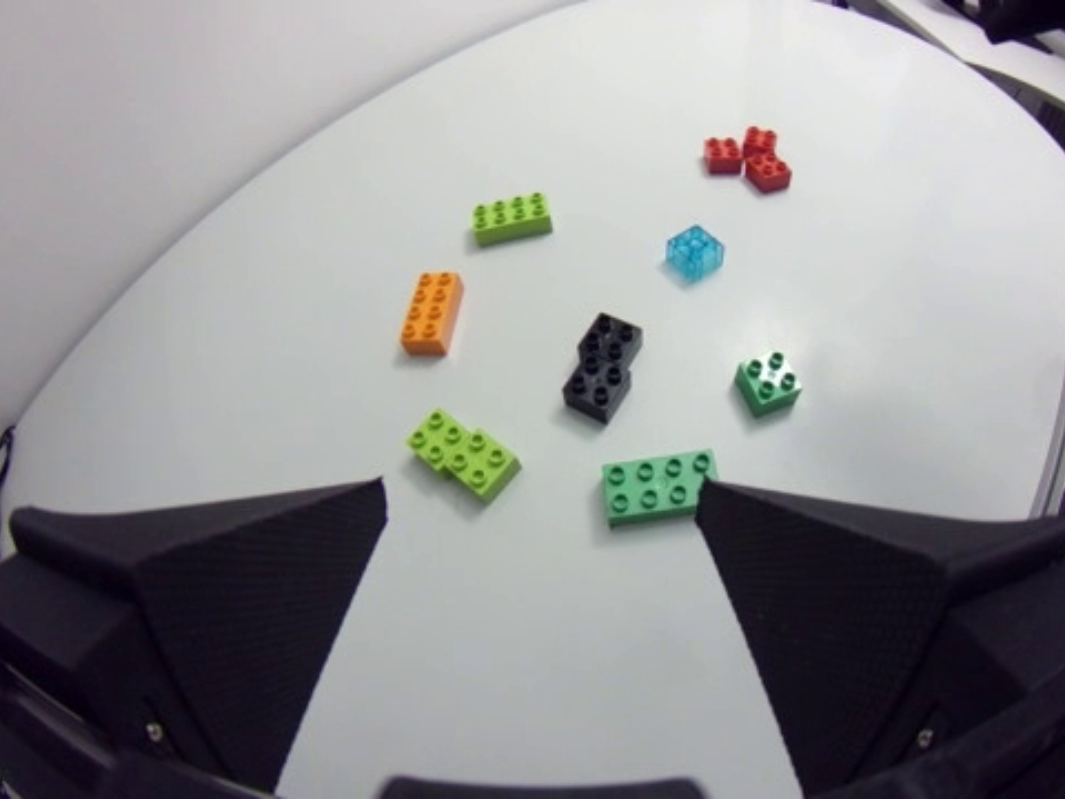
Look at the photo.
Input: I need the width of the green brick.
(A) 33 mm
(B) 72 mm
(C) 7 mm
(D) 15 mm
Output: (A) 33 mm
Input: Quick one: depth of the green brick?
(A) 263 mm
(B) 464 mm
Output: (A) 263 mm
